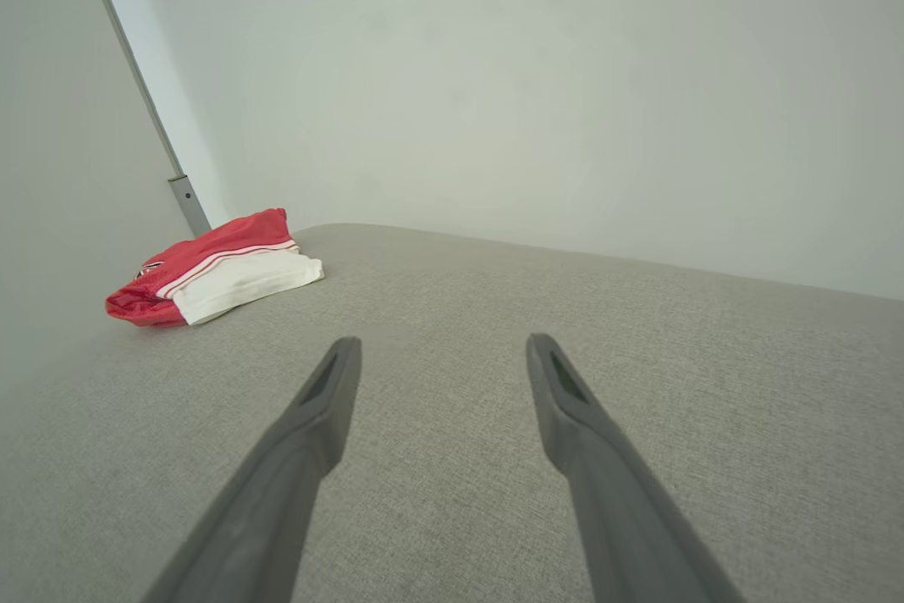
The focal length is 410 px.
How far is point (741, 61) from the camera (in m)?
0.40
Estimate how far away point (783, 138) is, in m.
0.41
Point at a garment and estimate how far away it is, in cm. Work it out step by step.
Location: (223, 269)
Opposite edges: (108, 312), (295, 242)
Size in the image = sqrt((295 - 108)^2 + (312 - 242)^2) = 200 px
True size ≈ 20.1 cm
Depth = focal length * true size / size in the image = 410 * 20.1 / 200 = 41.2 cm
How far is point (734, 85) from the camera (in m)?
0.41
